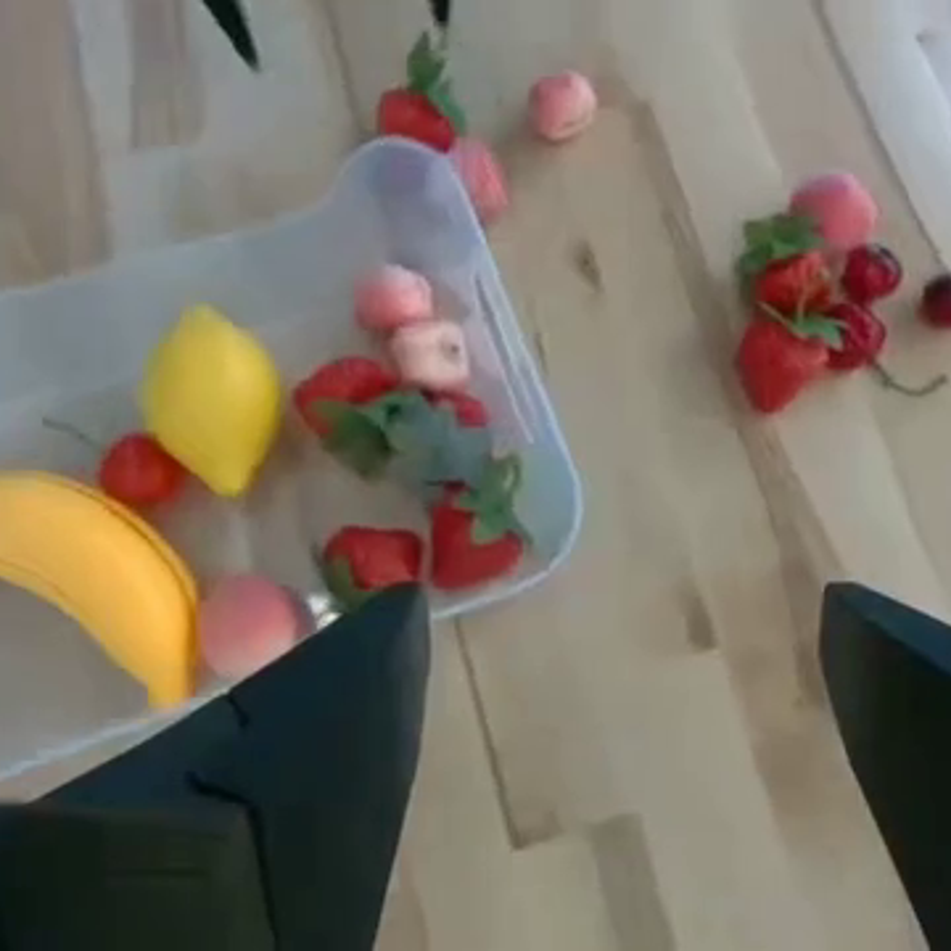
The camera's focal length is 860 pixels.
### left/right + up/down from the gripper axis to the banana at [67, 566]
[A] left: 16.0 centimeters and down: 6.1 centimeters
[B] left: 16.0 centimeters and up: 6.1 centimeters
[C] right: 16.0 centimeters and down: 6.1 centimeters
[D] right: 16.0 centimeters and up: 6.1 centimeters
A

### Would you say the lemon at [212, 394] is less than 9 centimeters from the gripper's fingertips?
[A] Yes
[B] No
B

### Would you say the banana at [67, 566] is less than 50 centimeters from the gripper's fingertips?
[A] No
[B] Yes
B

